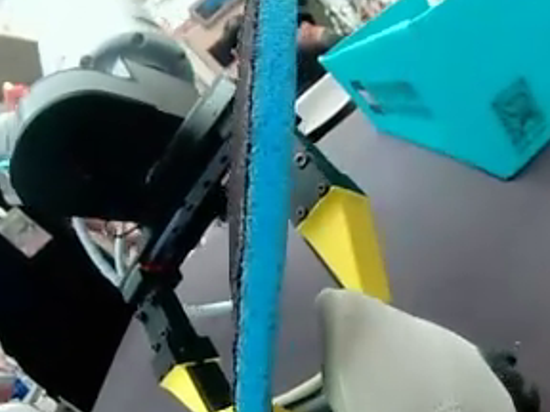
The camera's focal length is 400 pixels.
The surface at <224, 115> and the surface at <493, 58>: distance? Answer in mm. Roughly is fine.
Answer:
They're about 208 mm apart.
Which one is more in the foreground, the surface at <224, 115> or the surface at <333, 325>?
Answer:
The surface at <333, 325> is closest.
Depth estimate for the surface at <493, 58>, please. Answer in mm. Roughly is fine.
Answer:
The surface at <493, 58> sits about 248 mm away.
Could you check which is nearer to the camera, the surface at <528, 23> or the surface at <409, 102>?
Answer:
The surface at <528, 23> is closer to the camera.
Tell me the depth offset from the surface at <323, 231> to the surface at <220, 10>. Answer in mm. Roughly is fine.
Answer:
It's 6121 mm deeper.
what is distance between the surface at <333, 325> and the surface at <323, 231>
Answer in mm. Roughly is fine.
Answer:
Best guess: 47 mm.
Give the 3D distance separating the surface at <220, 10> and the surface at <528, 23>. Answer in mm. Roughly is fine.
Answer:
Close to 6911 mm.
